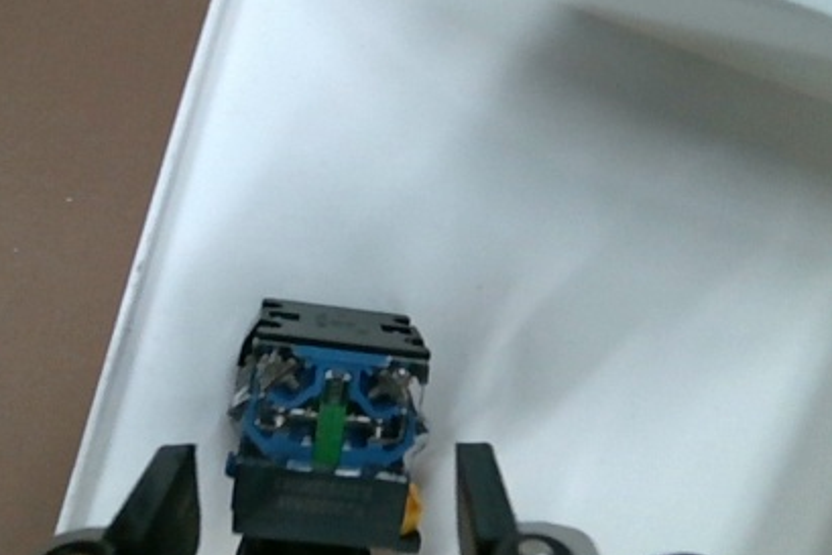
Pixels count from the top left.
For the fingers to point straight at the yellow button located at 326,442, how much horizontal and vertical travel is needed? (in millimetres) -> right: 1 and up: 15
Where along the depth axis is the yellow button located at 326,442, counting from the camera? (in millimetres) Digits only. -> 147
